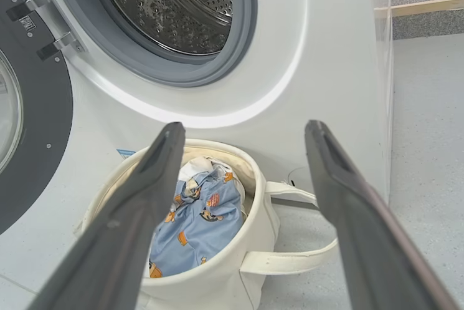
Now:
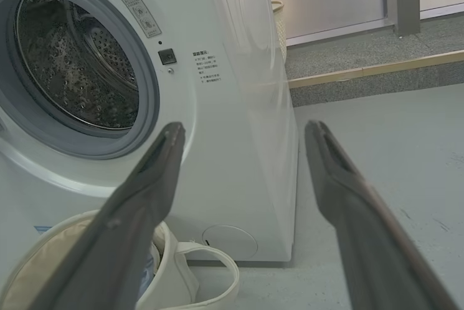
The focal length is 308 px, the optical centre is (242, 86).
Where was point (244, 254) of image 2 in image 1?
hidden
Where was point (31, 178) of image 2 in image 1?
[114, 102]
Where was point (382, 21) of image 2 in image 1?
out of view
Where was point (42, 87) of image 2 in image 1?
[120, 5]
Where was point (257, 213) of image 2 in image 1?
[363, 160]
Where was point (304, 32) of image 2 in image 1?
out of view
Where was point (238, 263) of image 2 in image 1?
hidden
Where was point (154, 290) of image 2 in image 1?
[251, 234]
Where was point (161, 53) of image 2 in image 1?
out of view
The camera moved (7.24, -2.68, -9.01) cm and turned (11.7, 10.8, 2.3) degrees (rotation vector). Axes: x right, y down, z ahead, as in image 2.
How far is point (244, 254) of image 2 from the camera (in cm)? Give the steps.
Match in image 1: hidden, so can't triangulate
Estimated depth ~ 60.0 cm
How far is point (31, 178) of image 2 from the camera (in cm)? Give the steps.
Match in image 1: (114, 102)
Lens distortion: small
With the camera's turn undone = (114, 102) rotated by (-11.7, -10.8, -2.3) degrees = (35, 179)
Shift in x = 35 - 31 = 4 px, too small to triangulate
Estimated depth ~ 62.0 cm
